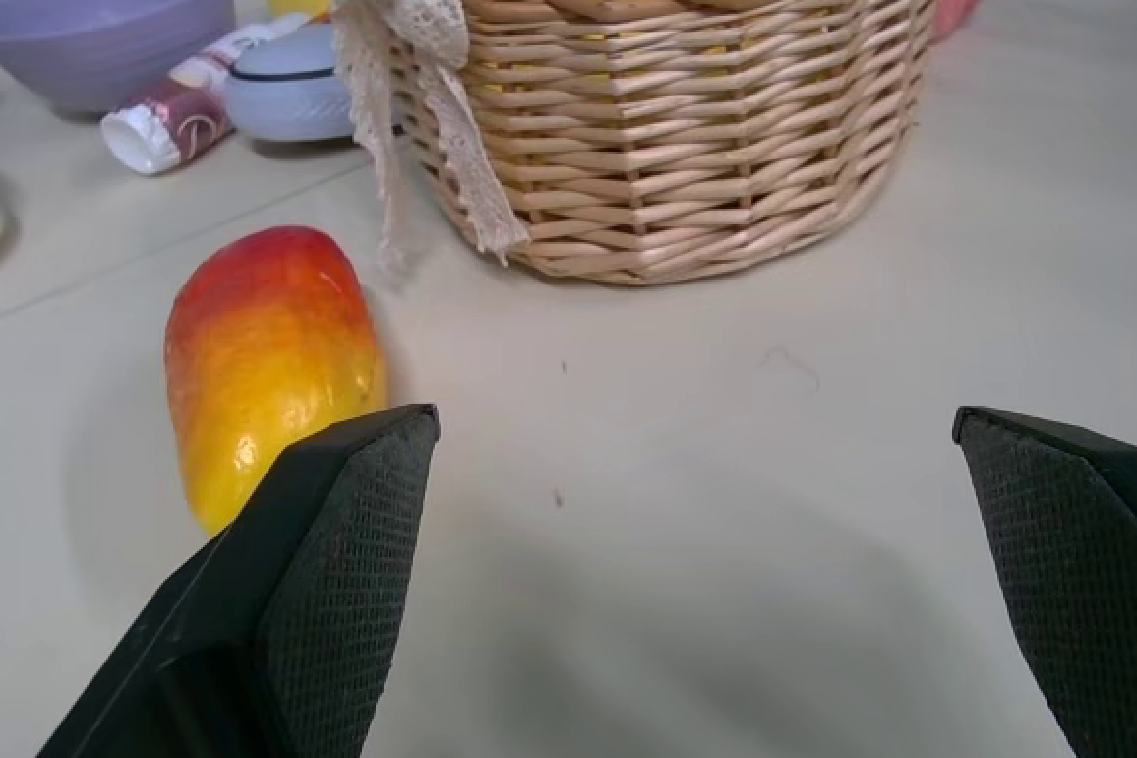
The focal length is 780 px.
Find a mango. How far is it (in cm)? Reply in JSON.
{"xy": [270, 345], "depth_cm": 18.7}
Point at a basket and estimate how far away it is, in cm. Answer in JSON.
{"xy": [691, 77], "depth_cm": 21.1}
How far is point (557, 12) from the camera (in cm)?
20.0
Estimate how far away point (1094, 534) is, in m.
0.073
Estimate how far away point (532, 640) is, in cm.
16.5
